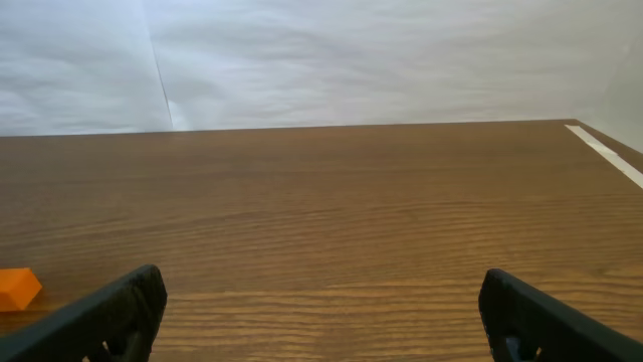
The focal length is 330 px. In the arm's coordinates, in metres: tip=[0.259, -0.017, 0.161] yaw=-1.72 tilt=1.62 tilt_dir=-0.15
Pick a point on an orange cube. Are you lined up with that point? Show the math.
Orange cube: at (21, 287)
Going straight down, the gripper lands: below the image
Error right in the image ≈ -0.276 m
Error up in the image ≈ 0.113 m
Image right, in the arm's axes = (cos(yaw), sin(yaw)) = (cos(-1.72), sin(-1.72)) = (-0.149, -0.989)
Image up, in the arm's axes = (-sin(yaw), cos(yaw)) = (0.989, -0.149)
Move = error right × image right + error up × image up = -0.276 × (-0.149, -0.989) + 0.113 × (0.989, -0.149) = (0.153, 0.256) m
Target = tip + move = (0.259, -0.017) + (0.153, 0.256) = (0.412, 0.239) m
Length of the move = √(0.153² + 0.256²) = 0.298 m
Lined up (within 0.02 m)? 0.298 ≥ 0.02, so no
